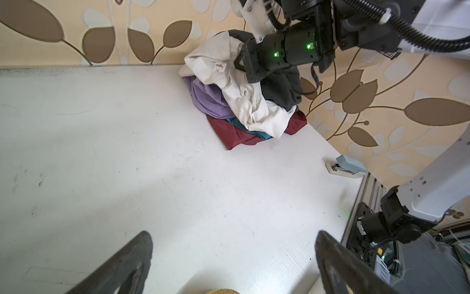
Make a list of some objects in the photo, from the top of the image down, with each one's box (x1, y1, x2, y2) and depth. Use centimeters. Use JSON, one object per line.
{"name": "white cloth", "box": [179, 32, 296, 138], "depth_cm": 42.0}
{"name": "purple cloth", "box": [184, 76, 235, 119], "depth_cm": 44.8}
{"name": "dark red cloth", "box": [206, 110, 307, 150], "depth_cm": 43.2}
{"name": "teal cloth", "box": [226, 117, 271, 139], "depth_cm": 46.1}

